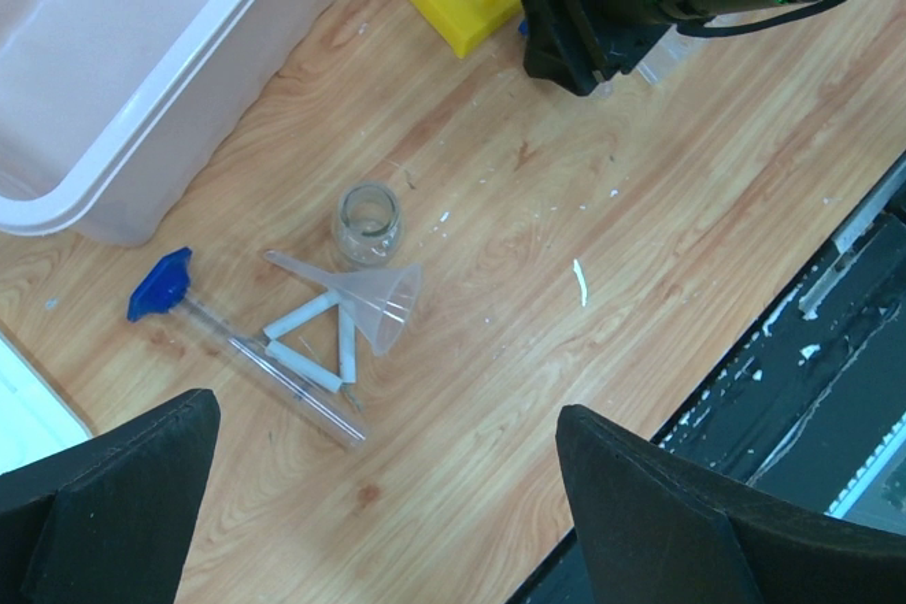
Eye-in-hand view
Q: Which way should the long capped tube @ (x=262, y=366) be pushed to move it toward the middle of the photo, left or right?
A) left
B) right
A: B
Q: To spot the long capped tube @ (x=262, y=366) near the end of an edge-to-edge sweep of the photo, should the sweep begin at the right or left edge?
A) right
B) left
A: A
